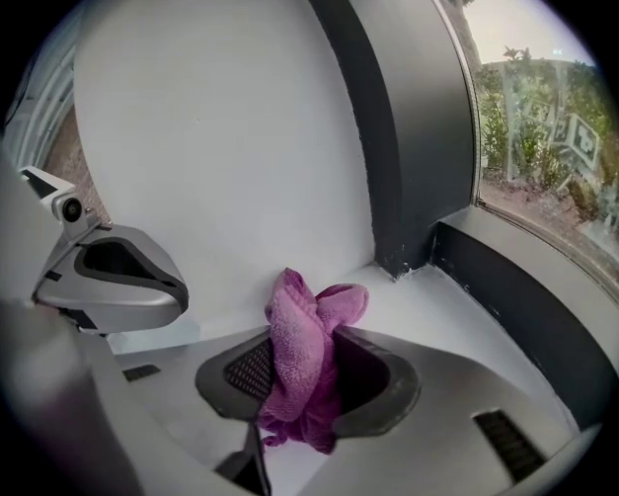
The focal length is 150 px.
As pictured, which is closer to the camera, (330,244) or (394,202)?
(394,202)

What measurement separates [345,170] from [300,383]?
152 millimetres

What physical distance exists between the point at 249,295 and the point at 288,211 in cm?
10.7

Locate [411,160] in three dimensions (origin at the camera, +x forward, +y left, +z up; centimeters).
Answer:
(7.9, -6.7, 5.8)

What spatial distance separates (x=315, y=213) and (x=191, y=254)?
128 mm

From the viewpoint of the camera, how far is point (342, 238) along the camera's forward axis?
15.0 cm

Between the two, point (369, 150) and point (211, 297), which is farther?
point (211, 297)

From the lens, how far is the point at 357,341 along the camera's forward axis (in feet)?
0.24

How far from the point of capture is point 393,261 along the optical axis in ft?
0.43

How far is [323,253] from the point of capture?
154 millimetres

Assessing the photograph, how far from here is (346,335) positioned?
8.0 centimetres

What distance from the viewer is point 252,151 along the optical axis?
0.10 meters

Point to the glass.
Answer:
[549, 123]

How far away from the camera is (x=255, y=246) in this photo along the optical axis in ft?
0.44

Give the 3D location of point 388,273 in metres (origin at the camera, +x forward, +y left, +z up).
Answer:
(0.149, -0.085, -0.027)

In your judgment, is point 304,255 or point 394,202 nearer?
point 394,202

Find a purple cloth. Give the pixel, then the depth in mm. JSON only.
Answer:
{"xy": [300, 374], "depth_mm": 64}

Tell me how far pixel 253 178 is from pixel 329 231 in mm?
83

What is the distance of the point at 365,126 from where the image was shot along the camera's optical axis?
3.55 inches
